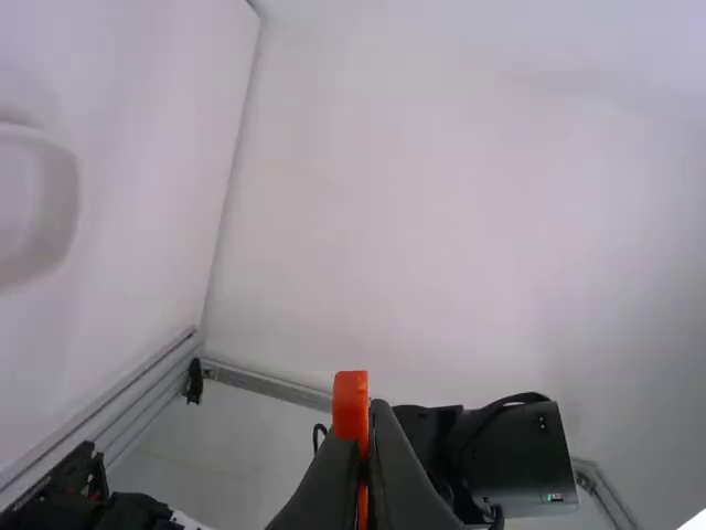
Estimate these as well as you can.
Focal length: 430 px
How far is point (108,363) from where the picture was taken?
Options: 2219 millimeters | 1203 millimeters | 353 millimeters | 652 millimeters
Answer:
652 millimeters
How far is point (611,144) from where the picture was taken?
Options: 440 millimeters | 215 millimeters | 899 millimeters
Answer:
899 millimeters
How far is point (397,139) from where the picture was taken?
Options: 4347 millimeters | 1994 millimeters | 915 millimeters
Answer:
915 millimeters
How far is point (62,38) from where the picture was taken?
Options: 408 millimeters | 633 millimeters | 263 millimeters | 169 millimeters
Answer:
408 millimeters
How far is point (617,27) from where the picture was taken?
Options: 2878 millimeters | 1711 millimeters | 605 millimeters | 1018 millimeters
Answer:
605 millimeters
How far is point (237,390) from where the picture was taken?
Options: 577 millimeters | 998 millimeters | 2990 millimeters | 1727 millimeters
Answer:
998 millimeters
